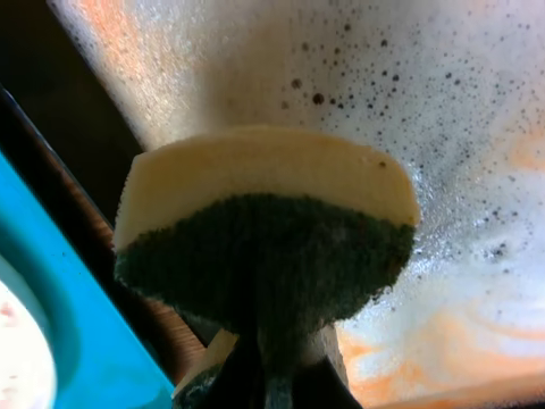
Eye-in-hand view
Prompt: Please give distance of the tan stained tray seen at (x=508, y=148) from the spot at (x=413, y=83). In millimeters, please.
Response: It comes to 40mm.

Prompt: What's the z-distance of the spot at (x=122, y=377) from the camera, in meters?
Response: It's roughly 0.194m from the lens.

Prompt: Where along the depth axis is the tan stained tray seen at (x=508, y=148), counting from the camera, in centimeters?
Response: Roughly 12.0cm.

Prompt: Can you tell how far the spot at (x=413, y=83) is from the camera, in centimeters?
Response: About 11.1cm.

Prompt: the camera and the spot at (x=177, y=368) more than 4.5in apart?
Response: yes

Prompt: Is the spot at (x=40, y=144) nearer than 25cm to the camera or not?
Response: yes

